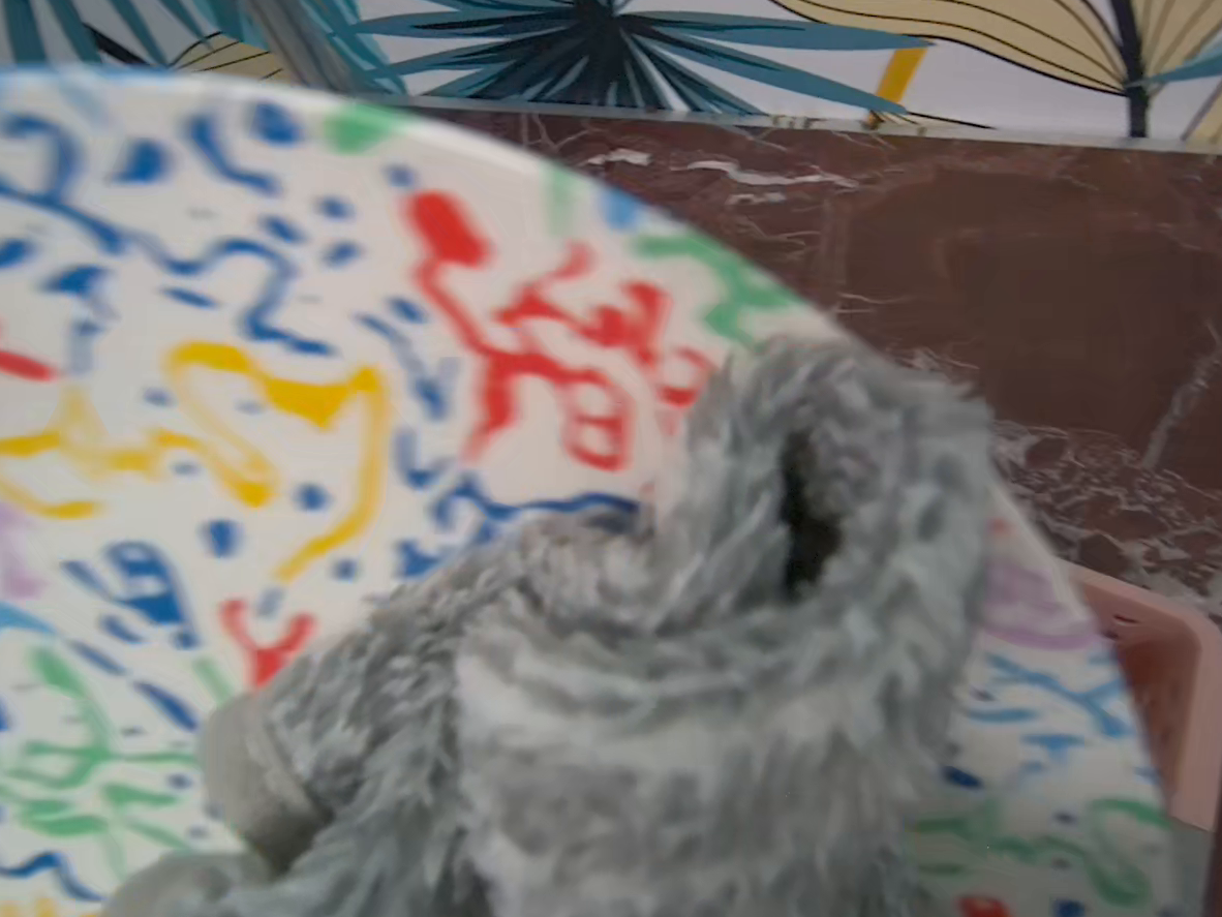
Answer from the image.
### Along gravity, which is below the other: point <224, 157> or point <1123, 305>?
point <1123, 305>

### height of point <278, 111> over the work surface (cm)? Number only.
30.9

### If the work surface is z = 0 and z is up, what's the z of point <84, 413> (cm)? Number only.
29.1

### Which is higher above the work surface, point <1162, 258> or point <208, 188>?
point <208, 188>

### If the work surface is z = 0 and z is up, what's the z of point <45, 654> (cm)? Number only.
27.2

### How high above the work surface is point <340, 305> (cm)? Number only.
29.3

